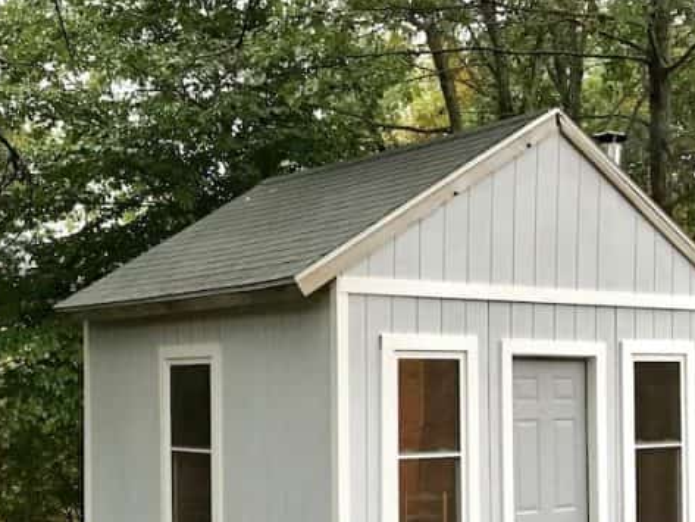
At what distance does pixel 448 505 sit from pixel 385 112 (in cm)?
1029

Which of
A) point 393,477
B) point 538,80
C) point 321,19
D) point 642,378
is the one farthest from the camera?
point 538,80

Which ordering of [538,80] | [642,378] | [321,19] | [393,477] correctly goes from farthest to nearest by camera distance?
[538,80] > [321,19] > [642,378] > [393,477]

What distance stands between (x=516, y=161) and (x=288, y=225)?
1674 mm

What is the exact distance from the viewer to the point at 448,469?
662cm

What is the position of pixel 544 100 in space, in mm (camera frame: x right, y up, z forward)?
(2816, 2259, 15443)

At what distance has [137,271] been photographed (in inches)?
337

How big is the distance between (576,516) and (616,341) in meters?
1.27

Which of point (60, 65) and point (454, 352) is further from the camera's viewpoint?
point (60, 65)

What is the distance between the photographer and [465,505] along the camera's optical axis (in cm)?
659

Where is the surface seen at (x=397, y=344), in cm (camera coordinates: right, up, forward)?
(30, -51, 640)

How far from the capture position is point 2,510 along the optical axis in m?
14.9

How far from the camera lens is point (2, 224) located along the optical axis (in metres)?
13.2

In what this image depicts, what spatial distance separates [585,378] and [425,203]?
5.96 feet

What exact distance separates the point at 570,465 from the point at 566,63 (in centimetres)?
895

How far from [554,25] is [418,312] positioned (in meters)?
7.83

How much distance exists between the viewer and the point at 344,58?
43.7 feet

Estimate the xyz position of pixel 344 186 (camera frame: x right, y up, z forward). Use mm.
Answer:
(-19, 559, 8185)

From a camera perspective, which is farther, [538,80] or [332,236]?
[538,80]

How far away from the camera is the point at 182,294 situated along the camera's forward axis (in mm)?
7154

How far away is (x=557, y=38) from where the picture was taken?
14.1 m

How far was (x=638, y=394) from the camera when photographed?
7.62 metres
